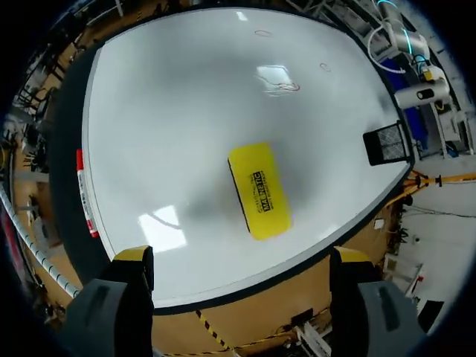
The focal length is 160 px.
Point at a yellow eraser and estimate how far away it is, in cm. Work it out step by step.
Pixel: (265, 206)
Endpoints: (246, 146), (274, 236)
Size in the image = √((274 - 246)² + (236 - 146)²) = 94 px
True size ≈ 11.0 cm
Depth = focal length × true size / size in the image = 160 × 11.0 / 94 = 18.7 cm
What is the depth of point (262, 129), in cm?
20.7
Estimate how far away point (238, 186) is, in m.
0.170
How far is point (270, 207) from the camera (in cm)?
17.6
